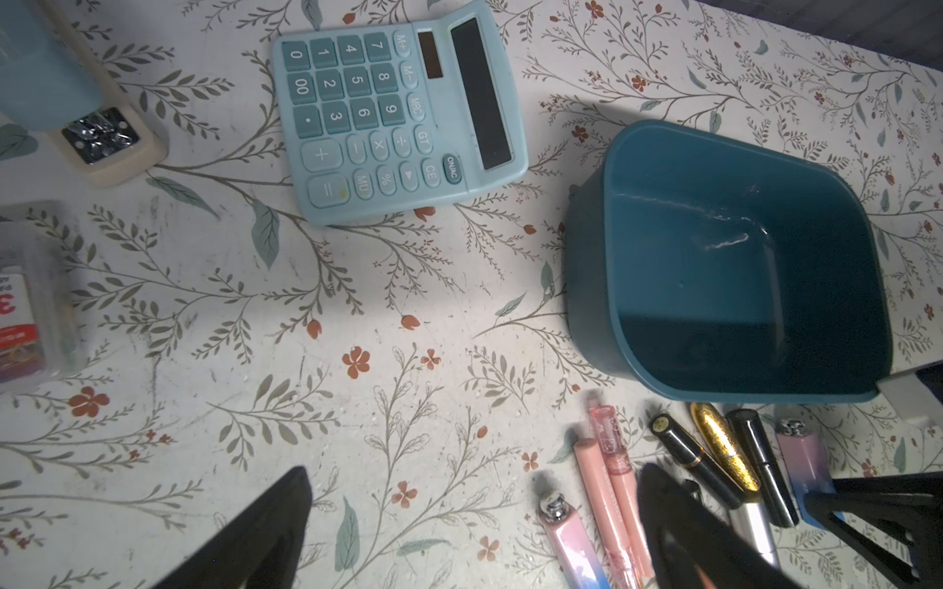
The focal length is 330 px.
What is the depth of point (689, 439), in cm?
23.7
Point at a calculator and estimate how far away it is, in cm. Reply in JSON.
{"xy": [404, 125], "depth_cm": 21.3}
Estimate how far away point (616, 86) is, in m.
0.299
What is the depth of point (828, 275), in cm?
26.9
